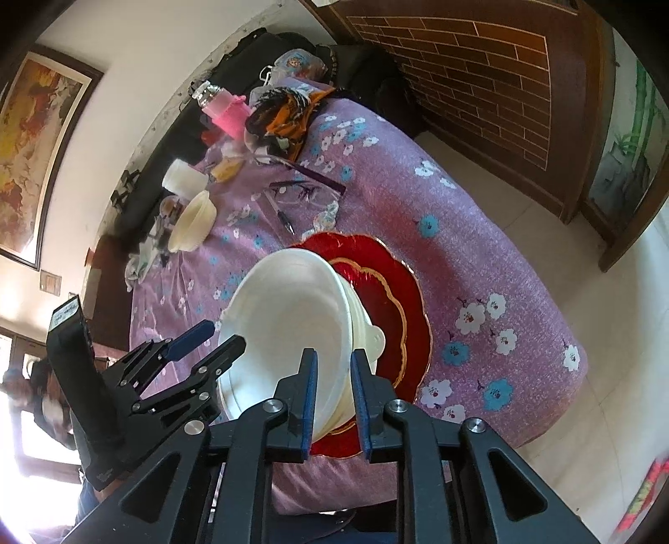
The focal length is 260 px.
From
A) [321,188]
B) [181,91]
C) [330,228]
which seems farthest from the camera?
[181,91]

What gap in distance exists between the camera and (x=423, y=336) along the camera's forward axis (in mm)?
177

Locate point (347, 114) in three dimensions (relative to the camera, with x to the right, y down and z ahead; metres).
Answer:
(0.027, -0.284, 0.349)

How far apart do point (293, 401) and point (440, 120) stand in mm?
1280

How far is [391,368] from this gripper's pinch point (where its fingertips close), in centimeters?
9.0

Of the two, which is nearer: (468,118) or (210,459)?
(210,459)

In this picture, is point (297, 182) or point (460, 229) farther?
point (297, 182)

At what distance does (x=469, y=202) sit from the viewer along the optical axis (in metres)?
0.216

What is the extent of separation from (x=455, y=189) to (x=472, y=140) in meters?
0.953

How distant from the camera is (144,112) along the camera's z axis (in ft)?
3.545

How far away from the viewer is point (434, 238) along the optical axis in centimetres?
22.0

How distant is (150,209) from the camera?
144.1 cm

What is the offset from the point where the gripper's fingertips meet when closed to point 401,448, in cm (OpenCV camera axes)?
(2.1, 1.2, -6.4)

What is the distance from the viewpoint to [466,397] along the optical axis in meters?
0.174

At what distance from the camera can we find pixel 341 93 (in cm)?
37.7

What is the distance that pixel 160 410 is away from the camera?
0.449ft

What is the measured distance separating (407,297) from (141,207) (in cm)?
193.8

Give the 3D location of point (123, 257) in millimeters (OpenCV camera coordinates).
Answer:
(-1652, -248, 1551)

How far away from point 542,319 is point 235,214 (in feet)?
1.568

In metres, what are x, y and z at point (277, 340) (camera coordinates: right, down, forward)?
(-0.048, 0.047, 0.228)

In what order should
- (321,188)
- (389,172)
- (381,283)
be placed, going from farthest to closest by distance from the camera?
1. (321,188)
2. (389,172)
3. (381,283)

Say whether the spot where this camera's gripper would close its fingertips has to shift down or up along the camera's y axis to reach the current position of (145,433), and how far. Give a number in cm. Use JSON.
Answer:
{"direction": "down", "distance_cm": 5.3}

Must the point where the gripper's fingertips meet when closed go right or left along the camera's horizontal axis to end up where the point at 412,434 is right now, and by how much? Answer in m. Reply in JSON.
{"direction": "right", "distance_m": 0.023}

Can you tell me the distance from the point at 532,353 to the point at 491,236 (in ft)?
0.349

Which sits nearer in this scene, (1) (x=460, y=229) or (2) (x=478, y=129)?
(1) (x=460, y=229)

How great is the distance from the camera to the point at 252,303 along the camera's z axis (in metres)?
0.234

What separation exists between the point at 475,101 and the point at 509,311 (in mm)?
898
